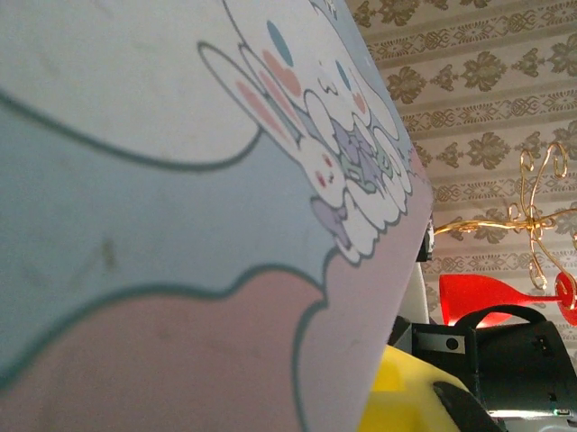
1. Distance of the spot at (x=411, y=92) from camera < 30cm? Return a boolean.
False
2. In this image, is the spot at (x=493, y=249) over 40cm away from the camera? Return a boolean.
True
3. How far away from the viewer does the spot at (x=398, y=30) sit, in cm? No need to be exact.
64cm.
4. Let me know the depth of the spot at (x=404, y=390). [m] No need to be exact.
0.06m.
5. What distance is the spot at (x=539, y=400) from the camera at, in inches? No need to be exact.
8in.
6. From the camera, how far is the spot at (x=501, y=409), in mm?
210mm.
